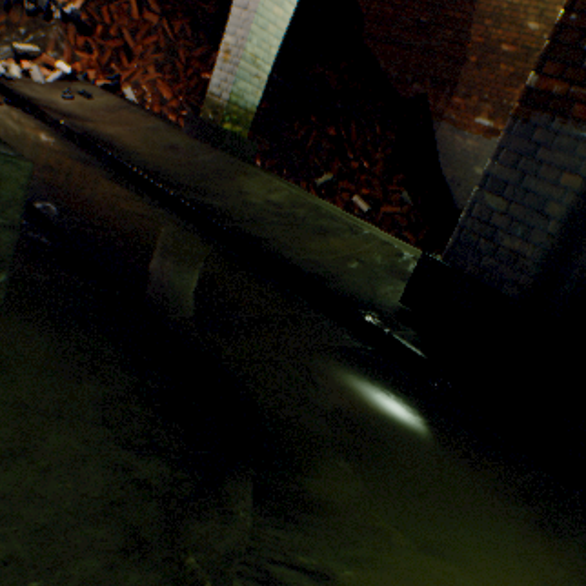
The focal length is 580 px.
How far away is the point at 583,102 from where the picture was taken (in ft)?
12.0

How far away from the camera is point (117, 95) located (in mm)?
9139

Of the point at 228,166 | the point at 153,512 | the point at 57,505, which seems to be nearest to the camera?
the point at 57,505

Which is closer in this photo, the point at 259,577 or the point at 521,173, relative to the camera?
the point at 259,577

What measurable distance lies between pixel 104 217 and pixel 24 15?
7.25 metres

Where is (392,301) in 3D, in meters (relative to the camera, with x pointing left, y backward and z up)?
(-0.73, -4.24, -0.09)

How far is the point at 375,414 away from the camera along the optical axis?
2.48 metres

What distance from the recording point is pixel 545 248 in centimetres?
369

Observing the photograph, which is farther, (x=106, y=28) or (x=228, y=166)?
(x=106, y=28)

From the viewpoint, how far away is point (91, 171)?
5.33 meters

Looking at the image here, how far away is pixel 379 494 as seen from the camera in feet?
5.90

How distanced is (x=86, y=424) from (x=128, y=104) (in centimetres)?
758

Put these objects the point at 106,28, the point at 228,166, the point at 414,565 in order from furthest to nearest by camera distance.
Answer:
the point at 106,28, the point at 228,166, the point at 414,565

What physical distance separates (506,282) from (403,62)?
894 cm

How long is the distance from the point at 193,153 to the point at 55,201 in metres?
3.17

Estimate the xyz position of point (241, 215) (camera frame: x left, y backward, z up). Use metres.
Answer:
(0.42, -5.31, 0.61)

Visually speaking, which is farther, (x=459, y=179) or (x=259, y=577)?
(x=459, y=179)

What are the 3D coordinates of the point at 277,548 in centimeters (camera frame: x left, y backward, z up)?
(4, -135, -63)

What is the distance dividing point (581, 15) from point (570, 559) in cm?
331

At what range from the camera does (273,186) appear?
6.11 metres

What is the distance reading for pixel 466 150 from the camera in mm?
10580

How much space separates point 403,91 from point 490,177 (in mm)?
8236

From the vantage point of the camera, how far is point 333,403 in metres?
2.41
